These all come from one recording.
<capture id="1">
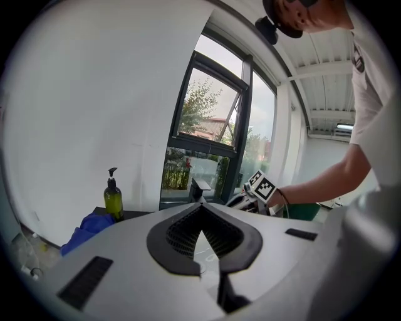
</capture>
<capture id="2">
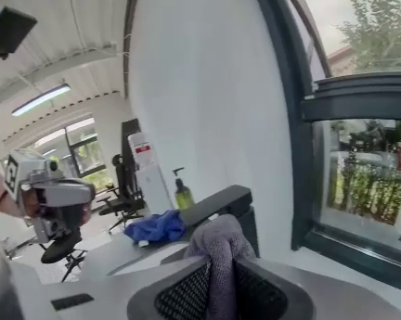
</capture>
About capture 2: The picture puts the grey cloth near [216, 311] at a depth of 6.9 cm.
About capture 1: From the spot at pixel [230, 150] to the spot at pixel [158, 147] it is 73.4 cm.
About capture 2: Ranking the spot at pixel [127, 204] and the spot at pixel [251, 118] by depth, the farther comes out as the spot at pixel [127, 204].
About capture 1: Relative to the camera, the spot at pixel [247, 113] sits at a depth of 92.7 cm.
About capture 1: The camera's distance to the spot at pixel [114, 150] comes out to 32.4 cm.
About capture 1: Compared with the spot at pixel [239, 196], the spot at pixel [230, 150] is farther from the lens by 61.7 cm.
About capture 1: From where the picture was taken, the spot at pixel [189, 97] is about 75.6 cm away.
